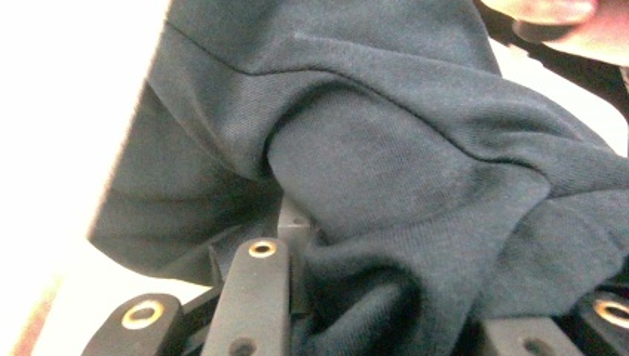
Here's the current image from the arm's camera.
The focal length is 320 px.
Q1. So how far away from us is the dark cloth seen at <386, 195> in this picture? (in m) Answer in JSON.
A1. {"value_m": 0.073}

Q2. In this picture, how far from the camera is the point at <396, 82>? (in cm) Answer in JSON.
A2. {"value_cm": 7.7}

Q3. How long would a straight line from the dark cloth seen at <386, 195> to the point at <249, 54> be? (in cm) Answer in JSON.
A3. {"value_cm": 5.5}

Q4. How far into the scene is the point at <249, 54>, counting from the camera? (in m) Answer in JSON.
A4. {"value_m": 0.090}

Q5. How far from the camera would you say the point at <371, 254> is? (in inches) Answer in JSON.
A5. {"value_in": 2.6}

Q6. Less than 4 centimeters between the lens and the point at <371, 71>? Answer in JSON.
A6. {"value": false}

